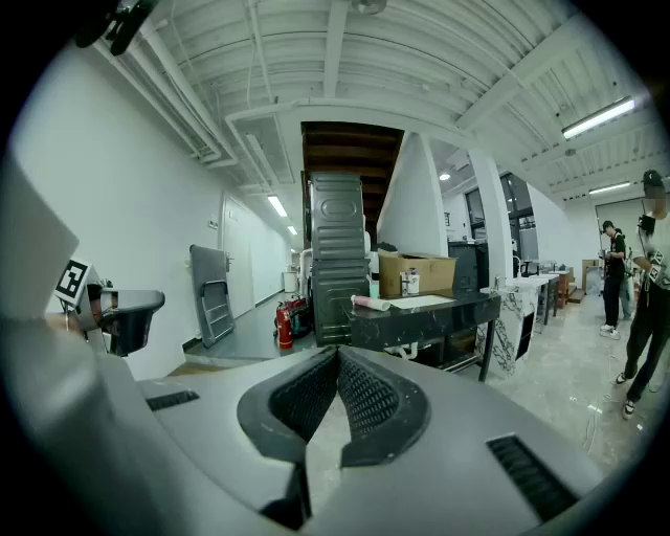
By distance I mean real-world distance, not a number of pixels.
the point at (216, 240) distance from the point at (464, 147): 12.4 feet
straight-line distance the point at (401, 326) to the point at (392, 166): 7.3 feet
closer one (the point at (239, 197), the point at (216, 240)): the point at (216, 240)
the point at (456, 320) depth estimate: 2.3 feet
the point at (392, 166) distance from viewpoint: 6.5 feet
